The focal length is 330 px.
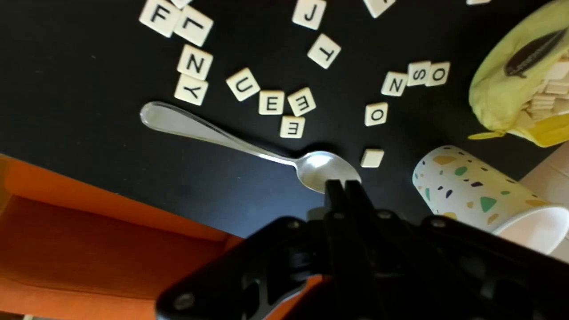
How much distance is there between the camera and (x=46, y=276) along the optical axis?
0.635m

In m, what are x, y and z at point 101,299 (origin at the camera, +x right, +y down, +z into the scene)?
(-0.382, 0.283, 0.674)

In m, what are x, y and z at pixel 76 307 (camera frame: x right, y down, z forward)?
(-0.423, 0.293, 0.658)

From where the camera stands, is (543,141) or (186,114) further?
(543,141)

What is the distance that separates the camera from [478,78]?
27.9 cm

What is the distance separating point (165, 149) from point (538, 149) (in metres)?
0.399

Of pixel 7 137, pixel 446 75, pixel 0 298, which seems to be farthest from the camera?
pixel 0 298

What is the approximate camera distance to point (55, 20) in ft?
0.633

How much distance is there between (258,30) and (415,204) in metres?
0.267

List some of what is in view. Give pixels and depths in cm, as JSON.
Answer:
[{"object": "silver spoon", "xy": [318, 170], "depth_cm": 30.7}, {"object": "speckled paper cup", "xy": [480, 186], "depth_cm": 27.2}, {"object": "yellow bowl", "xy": [491, 89], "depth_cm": 26.2}]

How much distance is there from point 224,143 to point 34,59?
132 millimetres

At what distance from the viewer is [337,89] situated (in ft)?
0.875

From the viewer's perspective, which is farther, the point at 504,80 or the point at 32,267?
the point at 32,267

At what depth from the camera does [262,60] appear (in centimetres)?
23.8

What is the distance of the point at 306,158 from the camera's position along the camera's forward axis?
0.296 metres

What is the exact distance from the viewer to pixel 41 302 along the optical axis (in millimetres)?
626

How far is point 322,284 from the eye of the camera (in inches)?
3.72

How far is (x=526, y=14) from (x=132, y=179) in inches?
13.92
